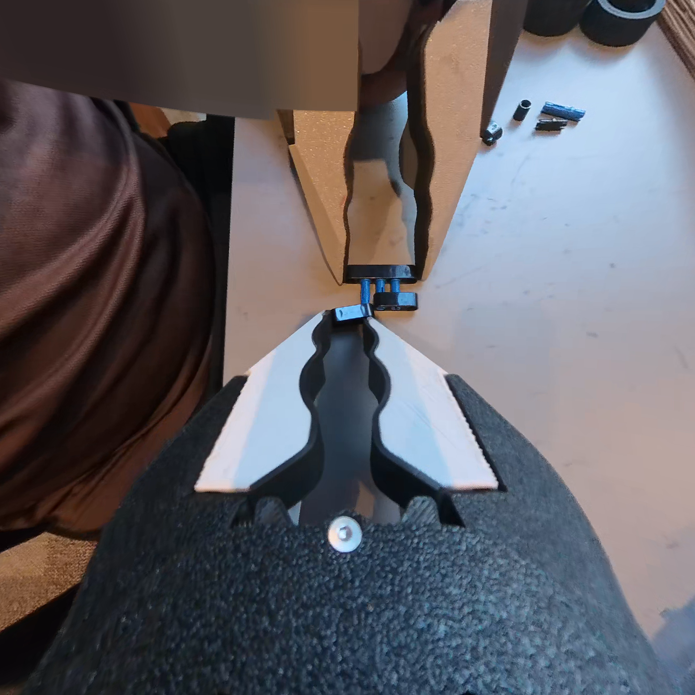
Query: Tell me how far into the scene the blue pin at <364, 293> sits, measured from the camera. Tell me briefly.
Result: About 15.5 centimetres.
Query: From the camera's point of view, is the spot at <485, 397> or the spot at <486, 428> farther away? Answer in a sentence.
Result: The spot at <485, 397> is the farther one.
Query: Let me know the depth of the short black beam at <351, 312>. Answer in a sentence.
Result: Its depth is about 15.0 centimetres.
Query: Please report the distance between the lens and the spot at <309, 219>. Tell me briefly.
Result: Estimated at 17.3 centimetres.
